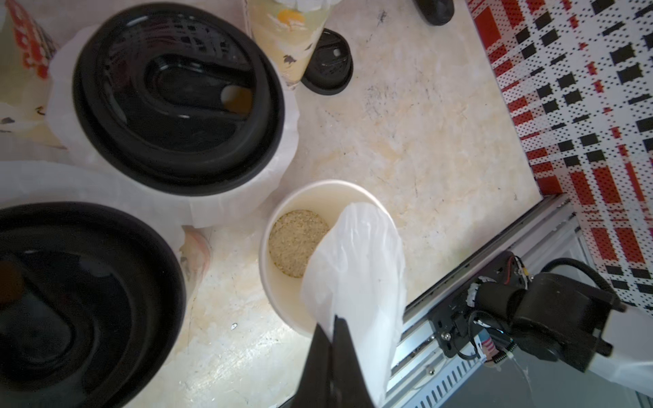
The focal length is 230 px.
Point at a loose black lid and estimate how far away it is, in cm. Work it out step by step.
Location: (328, 63)
Endpoints: (319, 94), (344, 38)
Span in the image = √((344 - 319)² + (94 - 38)²) = 61 px
Real span ≈ 8.9 cm
Distance = focal length · real span / span in the image = 230 · 8.9 / 61 = 33.6 cm
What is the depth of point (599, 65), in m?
0.384
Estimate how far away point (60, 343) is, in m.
0.082
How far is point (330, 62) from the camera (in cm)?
32.0
